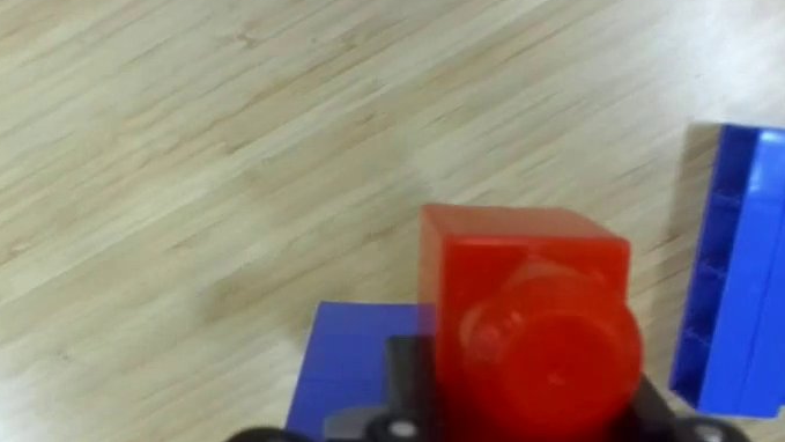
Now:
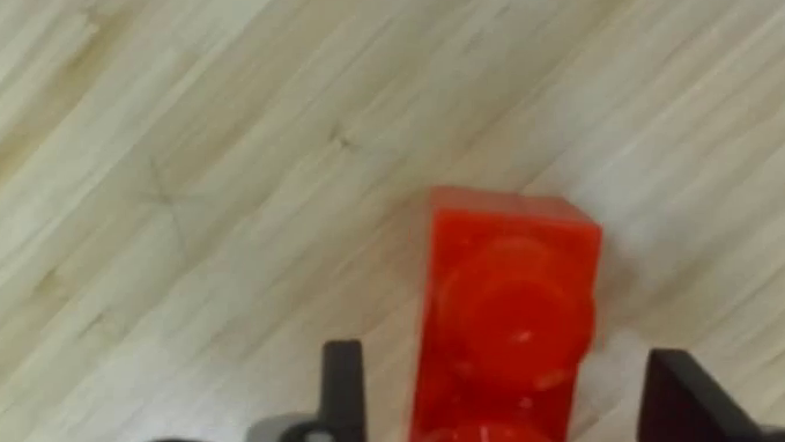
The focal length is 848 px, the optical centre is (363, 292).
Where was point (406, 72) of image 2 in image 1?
[97, 331]
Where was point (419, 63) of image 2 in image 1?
[104, 329]
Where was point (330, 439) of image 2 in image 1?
on the gripper
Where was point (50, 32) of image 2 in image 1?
out of view
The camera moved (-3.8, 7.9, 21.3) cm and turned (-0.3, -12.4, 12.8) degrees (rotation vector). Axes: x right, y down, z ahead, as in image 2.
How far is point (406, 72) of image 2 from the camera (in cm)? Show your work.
Same point in image 1: (97, 331)
Lens distortion: small
With the camera's turn undone = (97, 331) rotated by (0.3, 12.4, -12.8) degrees = (301, 361)
Shift in y = 361 - 72 = 289 px
Pixels from centre = 361 - 292 = 69 px
Depth = (focal length * move down - pixels from centre * move ahead) / shift = (848 * 7.9 - 69 * 21.3) / 289 = (6699.2 - 1469.7) / 289 = 5229.5 / 289 = 18.1 cm
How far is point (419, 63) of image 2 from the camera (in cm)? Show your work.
Same point in image 1: (104, 329)
Lens distortion: small
With the camera's turn undone = (104, 329) rotated by (0.3, 12.4, -12.8) degrees = (307, 357)
Shift in y = 357 - 63 = 294 px
Pixels from centre = 357 - 292 = 65 px
Depth = (focal length * move down - pixels from centre * move ahead) / shift = (848 * 7.9 - 65 * 21.3) / 294 = (6699.2 - 1384.5) / 294 = 5314.7 / 294 = 18.1 cm
